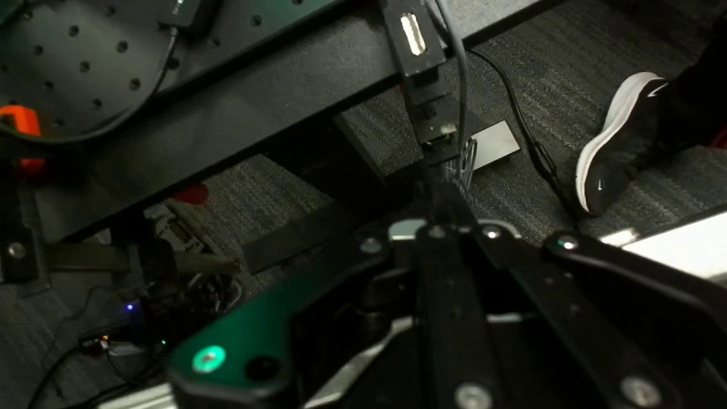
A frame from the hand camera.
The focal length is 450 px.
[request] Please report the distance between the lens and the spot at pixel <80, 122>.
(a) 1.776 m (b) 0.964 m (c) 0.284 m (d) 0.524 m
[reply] c
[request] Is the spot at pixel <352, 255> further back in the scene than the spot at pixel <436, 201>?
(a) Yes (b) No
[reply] b
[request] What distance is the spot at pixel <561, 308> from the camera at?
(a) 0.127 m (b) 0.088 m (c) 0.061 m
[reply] b
